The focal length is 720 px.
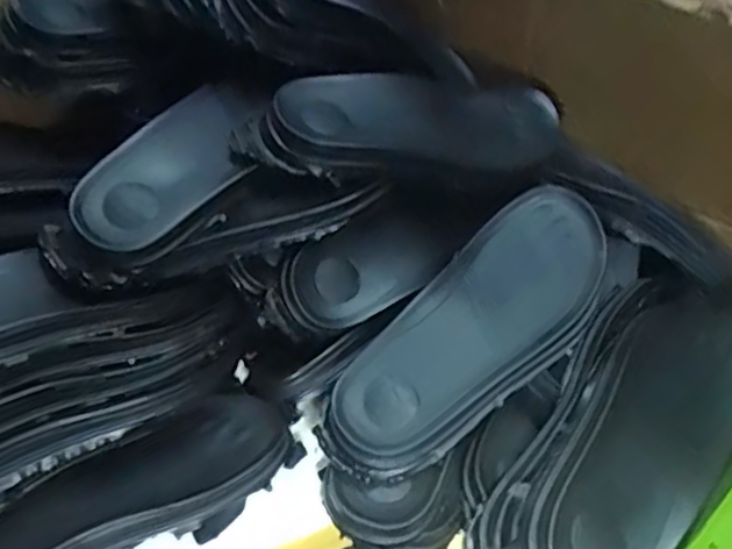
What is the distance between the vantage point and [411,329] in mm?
462

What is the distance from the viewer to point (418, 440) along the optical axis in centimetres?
43.1

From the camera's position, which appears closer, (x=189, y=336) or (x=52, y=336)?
(x=52, y=336)

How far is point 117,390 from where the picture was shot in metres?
0.44

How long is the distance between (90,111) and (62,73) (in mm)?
54

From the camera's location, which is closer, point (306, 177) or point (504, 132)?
point (306, 177)

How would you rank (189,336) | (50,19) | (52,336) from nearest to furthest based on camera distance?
(52,336) → (189,336) → (50,19)

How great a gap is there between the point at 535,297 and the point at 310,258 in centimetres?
15.2

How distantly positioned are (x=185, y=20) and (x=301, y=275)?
0.22 metres

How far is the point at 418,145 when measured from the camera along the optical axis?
0.50 m

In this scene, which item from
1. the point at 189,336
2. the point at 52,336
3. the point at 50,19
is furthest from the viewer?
the point at 50,19

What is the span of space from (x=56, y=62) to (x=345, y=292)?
272mm

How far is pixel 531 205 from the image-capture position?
1.683 ft

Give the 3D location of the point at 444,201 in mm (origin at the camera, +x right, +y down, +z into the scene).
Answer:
(55, -51, 506)

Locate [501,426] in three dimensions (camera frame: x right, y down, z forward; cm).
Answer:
(8.8, 9.9, 46.6)

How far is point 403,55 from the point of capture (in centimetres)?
53.8

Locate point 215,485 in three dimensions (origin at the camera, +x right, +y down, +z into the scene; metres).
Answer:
(-0.092, 0.128, 0.435)

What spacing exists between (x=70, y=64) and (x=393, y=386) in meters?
0.34

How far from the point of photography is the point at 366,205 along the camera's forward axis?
1.594 ft

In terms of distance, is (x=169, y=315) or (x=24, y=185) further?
(x=24, y=185)

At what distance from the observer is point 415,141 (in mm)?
498

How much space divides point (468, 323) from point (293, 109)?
0.19 meters

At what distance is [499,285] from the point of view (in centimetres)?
48.0
